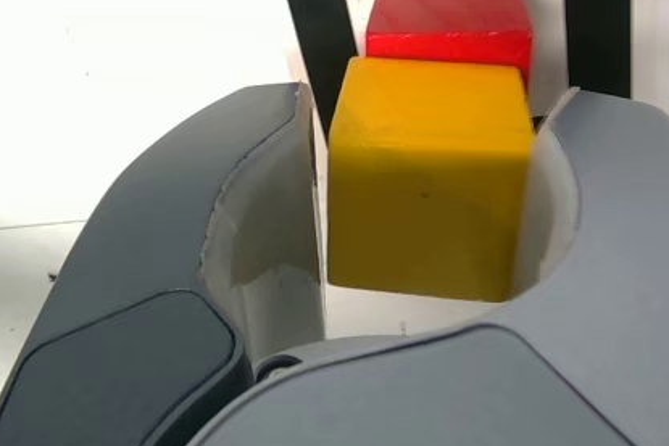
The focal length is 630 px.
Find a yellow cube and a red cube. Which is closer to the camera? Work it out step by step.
Yellow cube: pixel (431, 139), depth ~ 11.8 cm
Red cube: pixel (442, 21), depth ~ 15.6 cm
Comparison: 11.8 < 15.6
Answer: yellow cube
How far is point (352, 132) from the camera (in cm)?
12.1
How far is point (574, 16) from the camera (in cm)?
18.1
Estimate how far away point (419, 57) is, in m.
0.151
